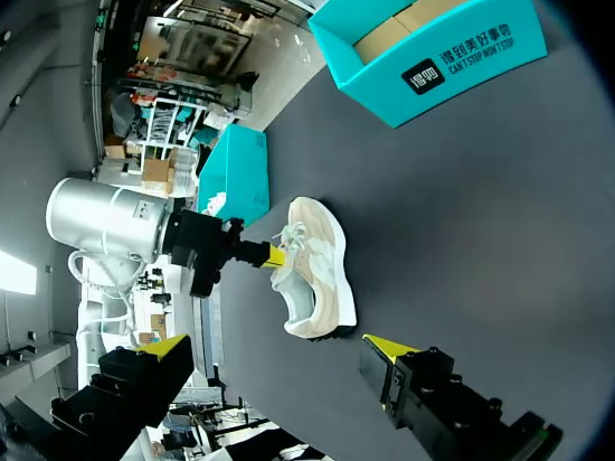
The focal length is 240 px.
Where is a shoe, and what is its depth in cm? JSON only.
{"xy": [312, 284], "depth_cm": 38.2}
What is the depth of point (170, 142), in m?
3.650
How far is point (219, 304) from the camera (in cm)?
103.9
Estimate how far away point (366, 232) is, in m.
0.392
